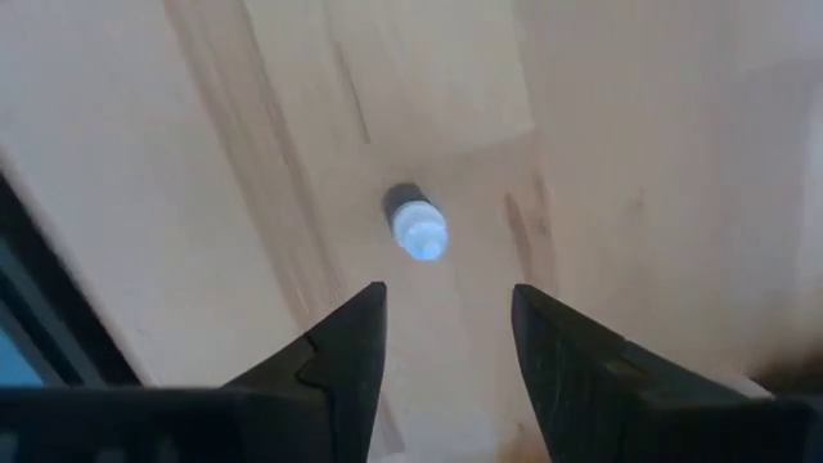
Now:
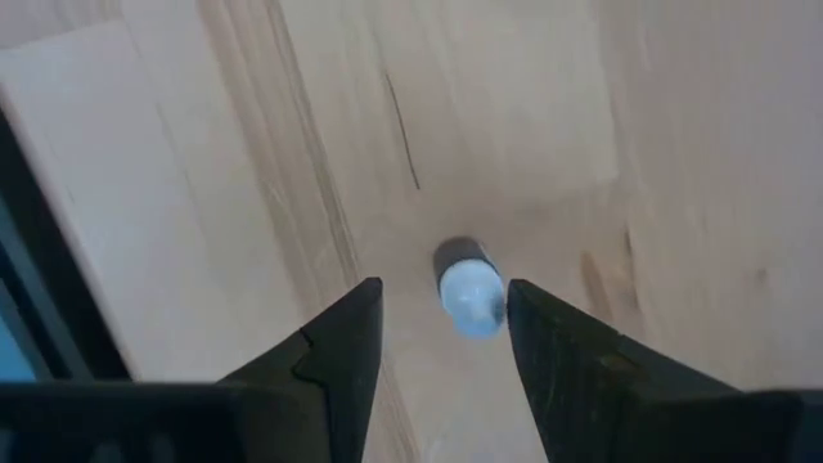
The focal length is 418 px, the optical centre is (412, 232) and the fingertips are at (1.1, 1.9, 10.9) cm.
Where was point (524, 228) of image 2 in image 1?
[457, 172]
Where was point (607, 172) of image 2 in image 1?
[524, 126]
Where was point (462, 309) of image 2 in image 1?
[412, 242]
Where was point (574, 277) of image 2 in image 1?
[499, 211]
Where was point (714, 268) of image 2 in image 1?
[604, 201]
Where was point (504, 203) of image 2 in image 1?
[441, 152]
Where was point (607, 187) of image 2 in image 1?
[522, 137]
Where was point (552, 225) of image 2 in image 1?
[480, 169]
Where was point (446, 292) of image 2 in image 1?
[397, 228]
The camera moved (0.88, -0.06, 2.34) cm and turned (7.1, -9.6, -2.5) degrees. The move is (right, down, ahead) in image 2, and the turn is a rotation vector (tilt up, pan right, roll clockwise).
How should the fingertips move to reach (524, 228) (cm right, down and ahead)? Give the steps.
Match in image 1: (457, 172)
Lens distortion: small
With the camera's turn undone = (457, 172) rotated by (-7.1, 9.6, 2.5) degrees = (531, 227)
Shift in x = 531 - 524 = 7 px, too small to triangulate
Depth ≈ 13.9 cm
Right of the camera = (x - centre x) × depth / focal length = (524 - 412) × 13.9 / 418 = 3.7 cm
Down from the camera = (y - centre y) × depth / focal length = (228 - 232) × 13.9 / 418 = -0.1 cm
From the fingertips = (right, down, depth) - fingertips = (3.7, -0.1, 13.9) - (1.1, 1.9, 10.9) = (2.6, -2.0, 3.0) cm
If I closed now, would that point be between the fingertips? no
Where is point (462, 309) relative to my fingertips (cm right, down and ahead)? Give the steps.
Match in image 1: (412, 242)
Lens distortion: small
With the camera's turn undone = (412, 242) rotated by (-7.1, 9.6, 2.5) degrees = (482, 296)
Shift in x = 482 - 462 = 20 px
Pixels from centre = 482 - 412 = 70 px
Depth = (focal length × move right - pixels from centre × move ahead) / shift = (418 × 0.88 - 70 × 2.34) / 20 = (367.84 - 163.8) / 20 = 204.04 / 20 = 10.2 cm
Right of the camera = (x - centre x) × depth / focal length = (462 - 412) × 10.2 / 418 = 1.2 cm
Down from the camera = (y - centre y) × depth / focal length = (309 - 232) × 10.2 / 418 = 1.9 cm
From the fingertips = (right, down, depth) - fingertips = (1.2, 1.9, 10.2) - (1.1, 1.9, 10.9) = (0.1, 0.0, -0.7) cm
If I closed now, would that point be between the fingertips? yes
